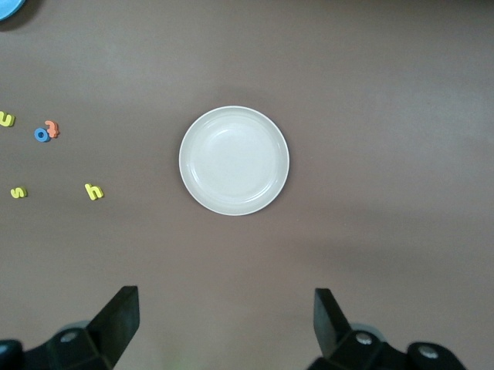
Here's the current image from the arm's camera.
To be level with the beige plate seen at (233, 161), the gripper must still advance 40.3 cm.
